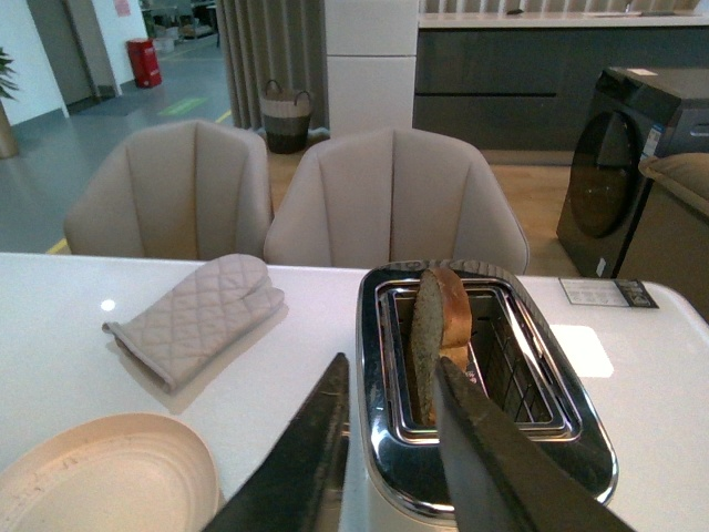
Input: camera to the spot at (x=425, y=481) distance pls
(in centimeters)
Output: ~24.2cm.
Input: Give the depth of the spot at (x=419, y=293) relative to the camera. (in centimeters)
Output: ~37.2cm.
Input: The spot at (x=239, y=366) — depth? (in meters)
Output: ~0.577m.
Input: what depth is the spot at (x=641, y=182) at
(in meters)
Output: ~1.627m.
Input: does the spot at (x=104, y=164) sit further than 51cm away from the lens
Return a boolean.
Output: True
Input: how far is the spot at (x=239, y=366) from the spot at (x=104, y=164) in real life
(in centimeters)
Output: ~65.5cm.
